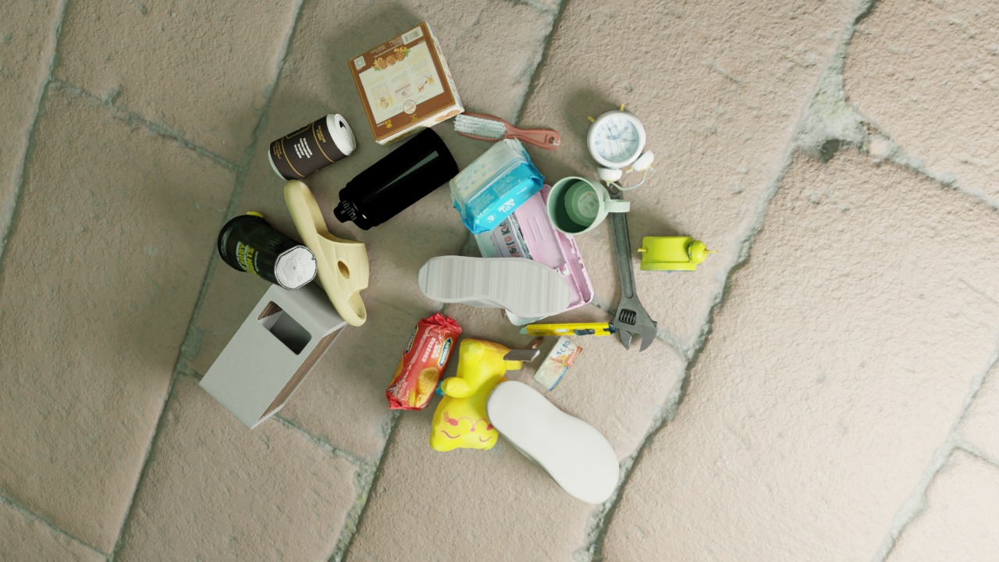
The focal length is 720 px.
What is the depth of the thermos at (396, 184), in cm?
113.8
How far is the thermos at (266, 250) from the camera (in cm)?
114.8
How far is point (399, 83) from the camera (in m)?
1.10
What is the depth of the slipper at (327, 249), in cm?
116.1
